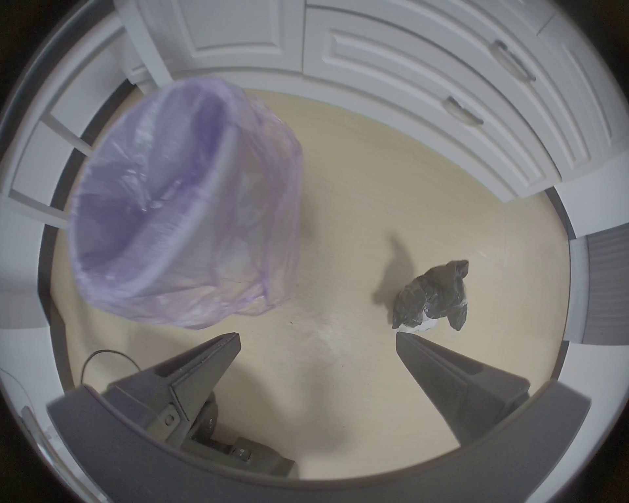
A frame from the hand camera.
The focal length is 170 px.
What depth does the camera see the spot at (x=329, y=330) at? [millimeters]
319
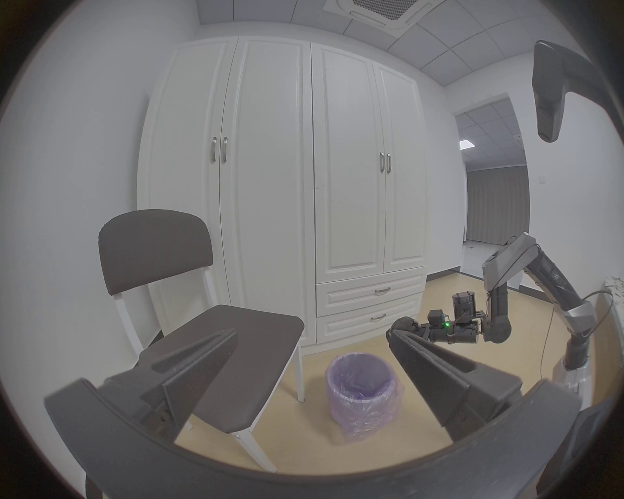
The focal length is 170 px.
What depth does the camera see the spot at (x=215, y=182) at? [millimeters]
595
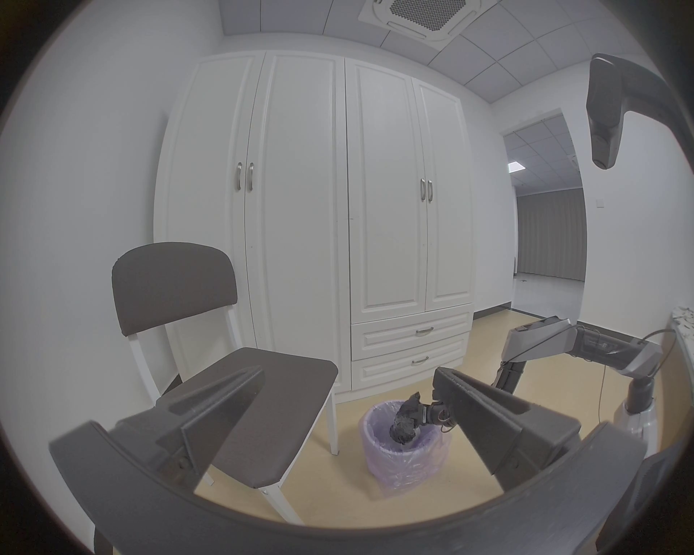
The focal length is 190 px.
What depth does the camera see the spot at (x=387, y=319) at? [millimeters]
846
